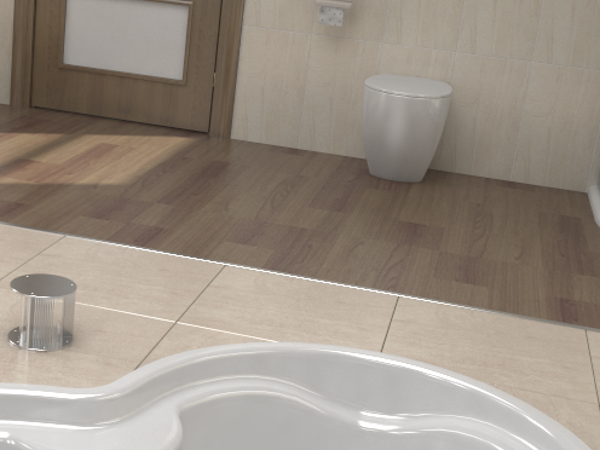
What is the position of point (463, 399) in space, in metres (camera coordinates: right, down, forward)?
(0.37, 0.39, 2.46)

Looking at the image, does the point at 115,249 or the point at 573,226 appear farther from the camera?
the point at 573,226

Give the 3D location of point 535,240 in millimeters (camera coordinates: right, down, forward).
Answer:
(799, 52, 3756)

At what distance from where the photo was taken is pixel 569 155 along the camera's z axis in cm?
453

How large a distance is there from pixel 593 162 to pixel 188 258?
2103mm

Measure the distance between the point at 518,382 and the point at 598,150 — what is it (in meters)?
2.19

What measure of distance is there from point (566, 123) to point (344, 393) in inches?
91.5

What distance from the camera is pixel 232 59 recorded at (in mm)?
4663

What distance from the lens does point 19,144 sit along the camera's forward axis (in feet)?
13.8

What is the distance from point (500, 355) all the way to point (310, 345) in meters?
0.49

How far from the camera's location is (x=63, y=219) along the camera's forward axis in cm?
332

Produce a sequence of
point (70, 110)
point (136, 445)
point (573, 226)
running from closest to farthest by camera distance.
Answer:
point (136, 445) → point (573, 226) → point (70, 110)

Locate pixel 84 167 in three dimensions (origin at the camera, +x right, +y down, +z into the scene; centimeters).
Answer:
(-81, -22, 397)

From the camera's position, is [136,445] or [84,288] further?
[84,288]

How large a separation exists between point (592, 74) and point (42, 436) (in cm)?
305

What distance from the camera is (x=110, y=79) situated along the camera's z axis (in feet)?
15.8

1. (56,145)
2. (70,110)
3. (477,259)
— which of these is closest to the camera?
(477,259)

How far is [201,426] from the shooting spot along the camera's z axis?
2.38m

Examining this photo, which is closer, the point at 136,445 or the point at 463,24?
the point at 136,445

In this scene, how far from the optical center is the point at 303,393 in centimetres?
253

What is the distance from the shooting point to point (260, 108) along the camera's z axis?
4711 millimetres

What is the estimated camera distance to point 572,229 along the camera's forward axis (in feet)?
13.0

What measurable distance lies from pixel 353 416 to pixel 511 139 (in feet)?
7.54
